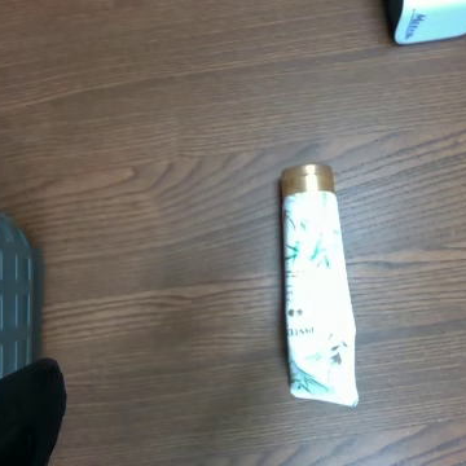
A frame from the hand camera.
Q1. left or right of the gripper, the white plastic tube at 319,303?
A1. right

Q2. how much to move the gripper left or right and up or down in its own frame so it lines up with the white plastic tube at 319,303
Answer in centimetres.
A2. right by 3.6 centimetres; down by 13.6 centimetres

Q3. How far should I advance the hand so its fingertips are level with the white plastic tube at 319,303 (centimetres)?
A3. about 22.3 centimetres

